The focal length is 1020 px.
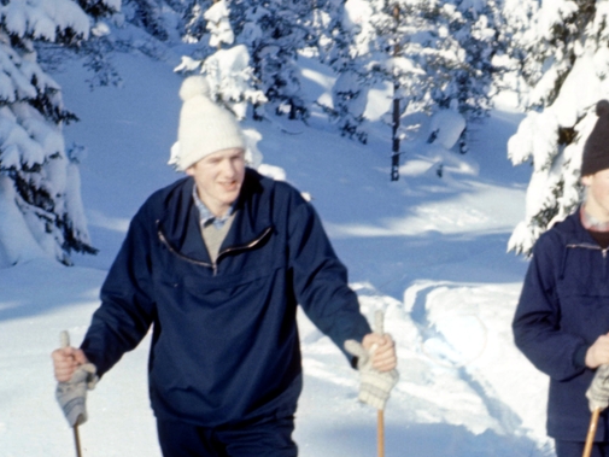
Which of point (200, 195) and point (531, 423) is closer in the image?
point (200, 195)

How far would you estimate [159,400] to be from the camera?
3.88 m

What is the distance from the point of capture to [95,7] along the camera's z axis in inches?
690

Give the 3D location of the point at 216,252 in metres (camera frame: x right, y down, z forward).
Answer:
(-0.31, 0.09, 3.75)

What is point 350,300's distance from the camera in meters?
3.73

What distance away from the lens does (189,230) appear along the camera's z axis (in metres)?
3.82

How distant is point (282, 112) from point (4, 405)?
31.8m

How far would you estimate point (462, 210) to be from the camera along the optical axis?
124ft

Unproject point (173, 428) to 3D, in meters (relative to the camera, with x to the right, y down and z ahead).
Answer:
(-0.48, 0.74, 3.84)

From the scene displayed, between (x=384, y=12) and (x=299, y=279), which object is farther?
(x=384, y=12)

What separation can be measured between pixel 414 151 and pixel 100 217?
19.3 m

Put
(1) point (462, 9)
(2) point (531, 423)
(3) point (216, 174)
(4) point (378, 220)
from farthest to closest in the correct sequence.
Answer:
(1) point (462, 9)
(4) point (378, 220)
(2) point (531, 423)
(3) point (216, 174)

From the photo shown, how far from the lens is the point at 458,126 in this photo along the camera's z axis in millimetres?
43766

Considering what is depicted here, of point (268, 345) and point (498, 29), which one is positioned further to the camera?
point (498, 29)

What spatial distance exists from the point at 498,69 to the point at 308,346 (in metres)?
37.5

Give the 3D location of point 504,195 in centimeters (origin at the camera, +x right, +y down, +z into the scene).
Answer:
(826, -139, 4190)

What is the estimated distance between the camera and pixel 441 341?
13.5 m

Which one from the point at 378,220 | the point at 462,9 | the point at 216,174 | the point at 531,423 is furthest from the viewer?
the point at 462,9

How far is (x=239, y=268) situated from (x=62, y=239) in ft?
45.2

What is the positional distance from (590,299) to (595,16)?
1225 cm

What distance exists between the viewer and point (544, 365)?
13.1 feet

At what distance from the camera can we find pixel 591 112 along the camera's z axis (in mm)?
14880

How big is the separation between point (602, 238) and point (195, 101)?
5.43ft
